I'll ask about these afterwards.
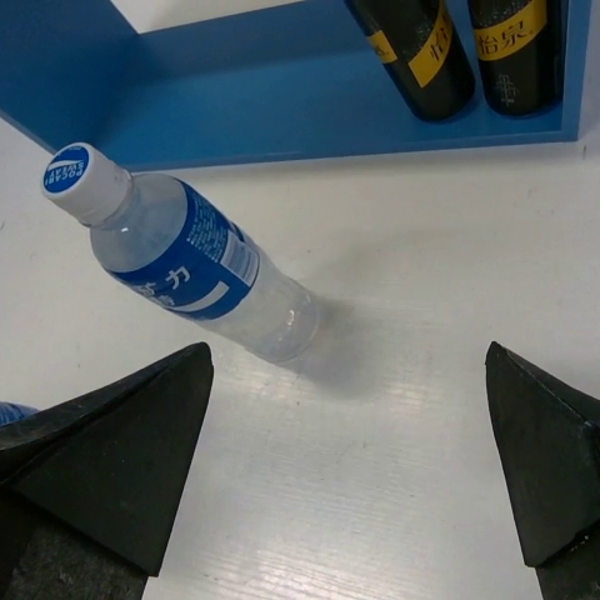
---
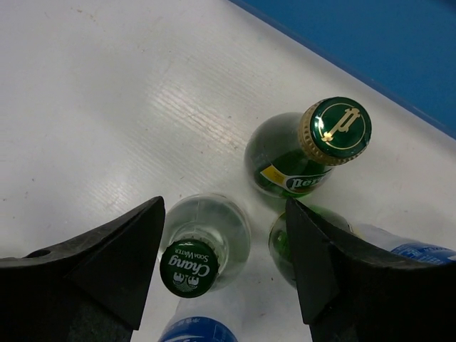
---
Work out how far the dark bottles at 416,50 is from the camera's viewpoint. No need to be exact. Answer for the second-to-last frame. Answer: The depth is 330 millimetres.
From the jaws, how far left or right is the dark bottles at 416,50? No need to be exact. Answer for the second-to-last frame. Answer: 39 millimetres to the right, roughly.
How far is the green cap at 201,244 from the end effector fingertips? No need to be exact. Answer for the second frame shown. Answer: The fingertips are 28 millimetres from the green cap at 201,244.
